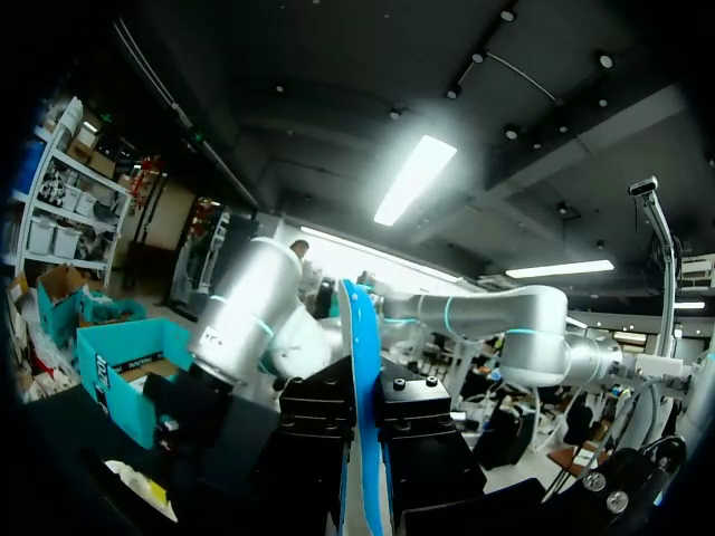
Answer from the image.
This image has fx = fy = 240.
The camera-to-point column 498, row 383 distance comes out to 6.0 feet.
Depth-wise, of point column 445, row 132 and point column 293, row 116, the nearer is point column 445, row 132.
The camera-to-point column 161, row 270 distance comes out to 9.6 feet.
